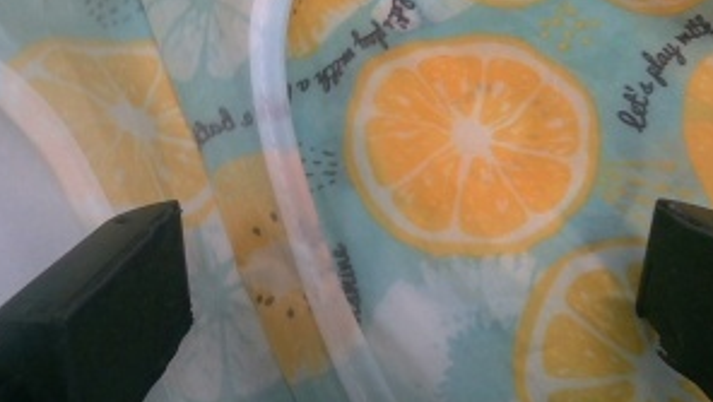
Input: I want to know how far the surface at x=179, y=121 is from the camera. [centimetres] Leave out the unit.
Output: 12.0
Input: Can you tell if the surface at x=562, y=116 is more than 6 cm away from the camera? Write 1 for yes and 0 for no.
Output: 1
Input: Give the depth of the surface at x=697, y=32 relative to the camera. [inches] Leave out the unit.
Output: 4.4
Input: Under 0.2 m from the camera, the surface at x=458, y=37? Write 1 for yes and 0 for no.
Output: 1
